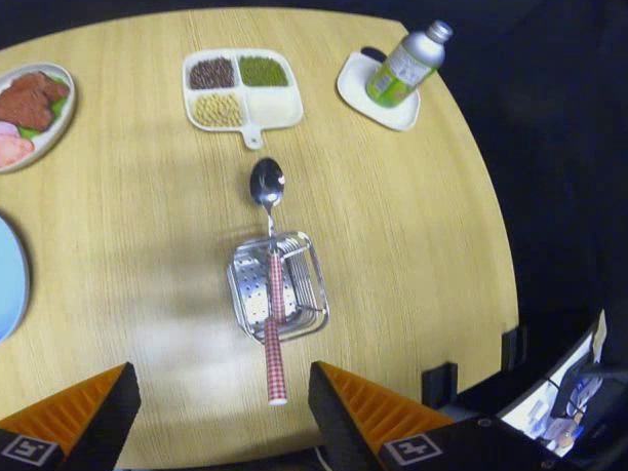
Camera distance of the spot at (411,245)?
The spot at (411,245) sits about 440 millimeters away.
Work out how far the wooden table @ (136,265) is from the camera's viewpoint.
The wooden table @ (136,265) sits about 328 millimeters away.
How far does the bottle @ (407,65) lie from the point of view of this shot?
It's about 376 millimeters away.
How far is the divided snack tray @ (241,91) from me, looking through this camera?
404 millimeters, roughly.
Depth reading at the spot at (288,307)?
362 millimeters from the camera.
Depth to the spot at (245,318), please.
Depth: 344 millimeters.
